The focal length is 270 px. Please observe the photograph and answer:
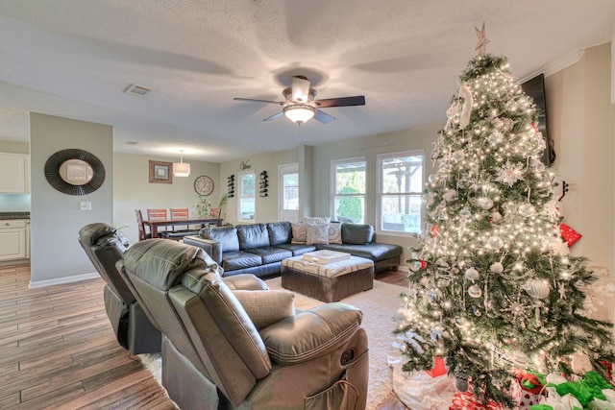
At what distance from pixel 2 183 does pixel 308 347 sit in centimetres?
695

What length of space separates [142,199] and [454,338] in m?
7.89

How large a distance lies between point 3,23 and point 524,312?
373 cm

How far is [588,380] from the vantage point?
1225mm

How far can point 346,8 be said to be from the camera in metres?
1.71

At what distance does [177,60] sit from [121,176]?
5.89 metres

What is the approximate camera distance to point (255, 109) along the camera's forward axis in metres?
3.65

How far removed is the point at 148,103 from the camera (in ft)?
11.0

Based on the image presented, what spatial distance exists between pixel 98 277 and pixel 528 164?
18.0 feet

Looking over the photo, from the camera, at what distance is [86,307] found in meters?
3.03

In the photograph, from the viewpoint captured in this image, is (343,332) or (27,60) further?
(27,60)

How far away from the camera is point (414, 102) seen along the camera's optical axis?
11.0 feet

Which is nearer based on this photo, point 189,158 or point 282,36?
point 282,36

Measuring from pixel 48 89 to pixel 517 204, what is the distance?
4.48 meters

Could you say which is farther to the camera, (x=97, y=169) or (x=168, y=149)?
(x=168, y=149)

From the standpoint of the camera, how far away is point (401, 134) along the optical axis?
4.74 metres

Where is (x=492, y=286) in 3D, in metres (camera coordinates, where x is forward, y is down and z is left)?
(1.37, 0.42, -0.96)

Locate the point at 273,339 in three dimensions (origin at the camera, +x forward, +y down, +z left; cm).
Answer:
(111, 56, 14)

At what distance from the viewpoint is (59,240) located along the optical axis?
3947mm

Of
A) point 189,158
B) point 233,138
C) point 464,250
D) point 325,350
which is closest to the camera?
point 325,350

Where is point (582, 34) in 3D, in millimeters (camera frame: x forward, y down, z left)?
(1971, -1270, -2044)

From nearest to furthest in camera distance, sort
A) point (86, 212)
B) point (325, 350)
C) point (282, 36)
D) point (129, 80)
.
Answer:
point (325, 350) < point (282, 36) < point (129, 80) < point (86, 212)

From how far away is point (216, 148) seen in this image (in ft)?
21.0
